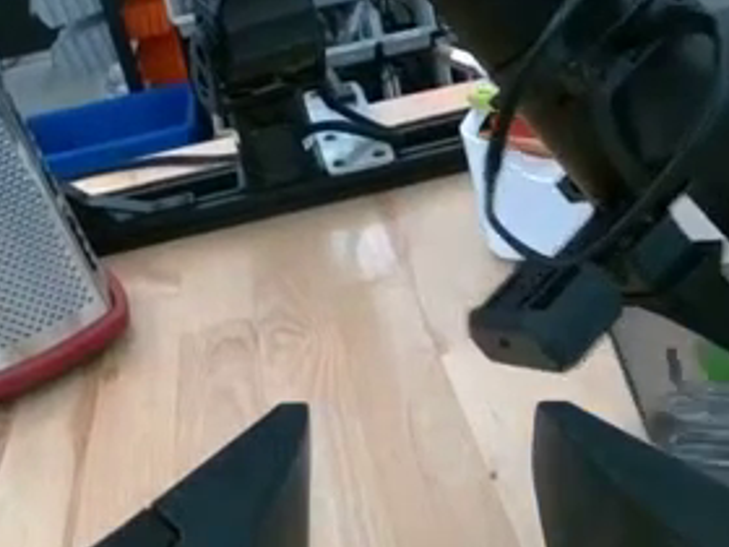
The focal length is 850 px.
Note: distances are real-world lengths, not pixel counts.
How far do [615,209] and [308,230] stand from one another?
32.8 cm

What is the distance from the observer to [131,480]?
0.400m

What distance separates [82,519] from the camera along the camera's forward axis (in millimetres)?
382

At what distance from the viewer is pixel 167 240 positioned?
61.7cm

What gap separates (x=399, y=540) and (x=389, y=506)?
1.9 centimetres

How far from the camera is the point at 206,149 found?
74.4 centimetres

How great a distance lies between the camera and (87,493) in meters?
0.398

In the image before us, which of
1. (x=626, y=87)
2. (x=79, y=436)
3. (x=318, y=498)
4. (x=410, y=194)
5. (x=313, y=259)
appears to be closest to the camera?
(x=626, y=87)

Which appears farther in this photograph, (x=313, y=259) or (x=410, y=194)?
(x=410, y=194)

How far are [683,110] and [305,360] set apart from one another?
0.257 metres

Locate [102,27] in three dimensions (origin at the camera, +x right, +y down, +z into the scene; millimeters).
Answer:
(-783, -735, 2515)

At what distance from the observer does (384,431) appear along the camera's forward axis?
1.313ft

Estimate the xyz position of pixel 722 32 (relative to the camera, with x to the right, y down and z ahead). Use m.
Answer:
(0.107, -0.072, 0.257)

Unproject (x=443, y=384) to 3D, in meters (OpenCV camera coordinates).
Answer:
(0.039, 0.055, 0.423)

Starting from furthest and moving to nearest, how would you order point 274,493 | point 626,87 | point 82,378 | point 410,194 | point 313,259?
point 410,194 > point 313,259 > point 82,378 > point 626,87 > point 274,493

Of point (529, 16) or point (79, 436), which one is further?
point (79, 436)

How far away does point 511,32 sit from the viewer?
10.86 inches

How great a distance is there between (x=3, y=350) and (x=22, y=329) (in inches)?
0.60

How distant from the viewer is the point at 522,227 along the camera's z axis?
0.490 m

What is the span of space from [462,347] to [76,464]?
0.205m

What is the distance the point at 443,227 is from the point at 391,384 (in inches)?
6.41

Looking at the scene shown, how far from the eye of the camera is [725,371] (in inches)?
13.56

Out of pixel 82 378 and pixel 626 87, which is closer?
pixel 626 87
